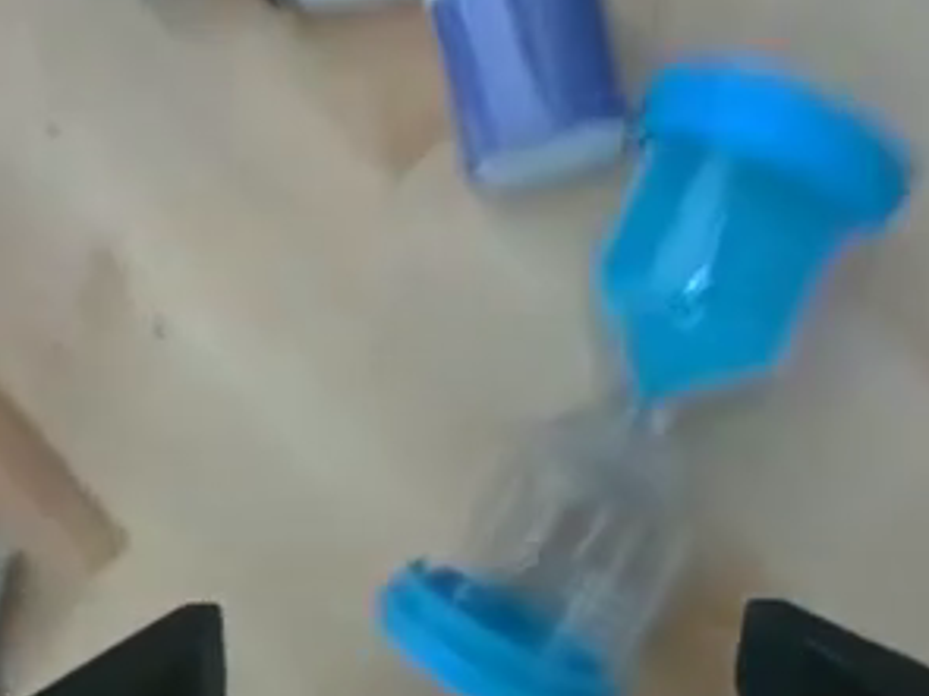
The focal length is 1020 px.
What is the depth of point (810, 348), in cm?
17.9
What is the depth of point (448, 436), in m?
0.194
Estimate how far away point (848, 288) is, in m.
0.178
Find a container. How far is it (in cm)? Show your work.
Pixel: (776, 174)
Opposite edges: (620, 347), (817, 93)
Apparent size = √((817 - 620)² + (347 - 93)²) = 321 px
Real size ≈ 4.6 cm
Depth = focal length · real size / apparent size = 1020 · 4.6 / 321 = 14.6 cm
